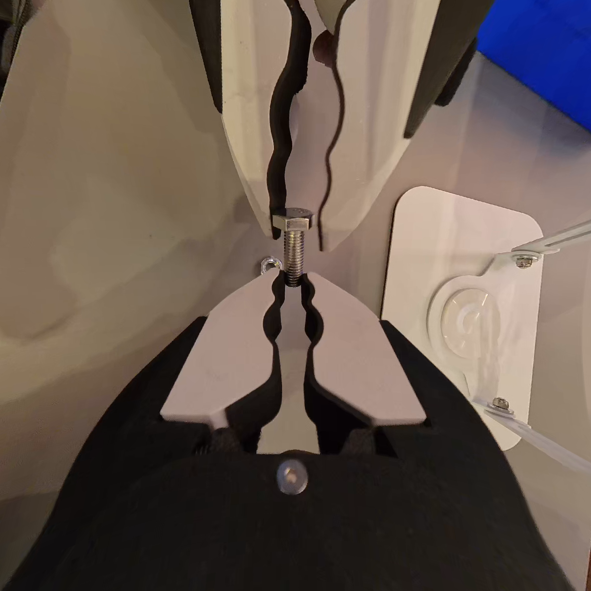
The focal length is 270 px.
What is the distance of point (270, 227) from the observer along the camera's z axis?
126mm

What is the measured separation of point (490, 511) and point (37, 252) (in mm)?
244

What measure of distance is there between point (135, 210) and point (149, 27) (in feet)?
0.430

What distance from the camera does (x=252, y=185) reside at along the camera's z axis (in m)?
0.114

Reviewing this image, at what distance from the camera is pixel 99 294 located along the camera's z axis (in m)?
0.178

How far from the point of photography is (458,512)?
47mm

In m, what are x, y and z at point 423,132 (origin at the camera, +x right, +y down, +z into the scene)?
(0.115, -0.149, 0.238)

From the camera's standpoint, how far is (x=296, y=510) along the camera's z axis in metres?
0.047

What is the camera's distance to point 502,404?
0.748 ft

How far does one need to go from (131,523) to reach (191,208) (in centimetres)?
18.5

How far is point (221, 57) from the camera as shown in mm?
94

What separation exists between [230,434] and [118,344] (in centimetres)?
16.1

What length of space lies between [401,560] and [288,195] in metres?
0.207

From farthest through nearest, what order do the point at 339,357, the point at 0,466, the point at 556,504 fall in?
1. the point at 556,504
2. the point at 0,466
3. the point at 339,357

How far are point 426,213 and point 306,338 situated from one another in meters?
0.153

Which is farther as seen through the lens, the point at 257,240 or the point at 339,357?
the point at 257,240

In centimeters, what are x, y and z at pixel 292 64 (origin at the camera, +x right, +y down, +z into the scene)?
(-0.1, -8.0, 8.9)

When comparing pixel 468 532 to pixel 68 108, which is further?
pixel 68 108

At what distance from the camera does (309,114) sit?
212 millimetres

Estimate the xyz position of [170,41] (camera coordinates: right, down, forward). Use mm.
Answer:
(-91, -184, 186)

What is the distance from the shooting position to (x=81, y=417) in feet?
0.577

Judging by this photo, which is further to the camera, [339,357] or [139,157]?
[139,157]

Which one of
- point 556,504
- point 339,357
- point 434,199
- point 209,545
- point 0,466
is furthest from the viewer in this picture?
point 556,504
